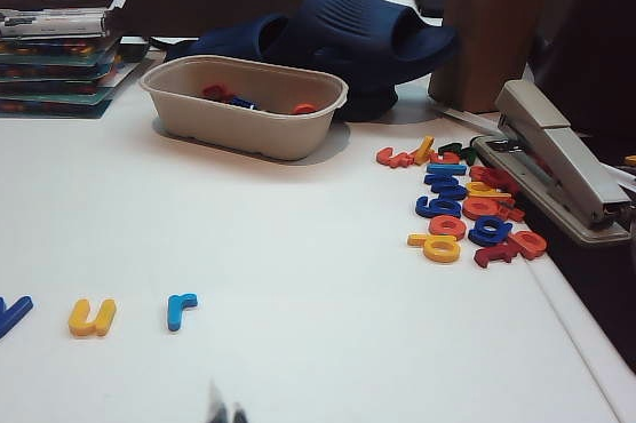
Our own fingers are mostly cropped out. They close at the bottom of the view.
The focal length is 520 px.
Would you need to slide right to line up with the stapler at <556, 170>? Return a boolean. True
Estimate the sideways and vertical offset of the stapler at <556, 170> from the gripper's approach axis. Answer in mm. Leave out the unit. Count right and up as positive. [207, -88]
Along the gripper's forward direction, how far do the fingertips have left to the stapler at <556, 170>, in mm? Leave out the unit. 285
